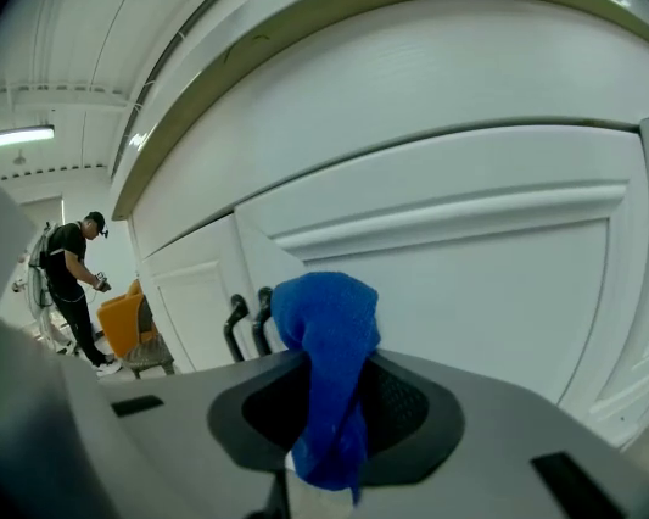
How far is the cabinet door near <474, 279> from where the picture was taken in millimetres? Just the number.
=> 75
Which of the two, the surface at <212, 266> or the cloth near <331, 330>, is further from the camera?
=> surface at <212, 266>
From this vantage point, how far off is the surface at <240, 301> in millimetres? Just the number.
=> 145
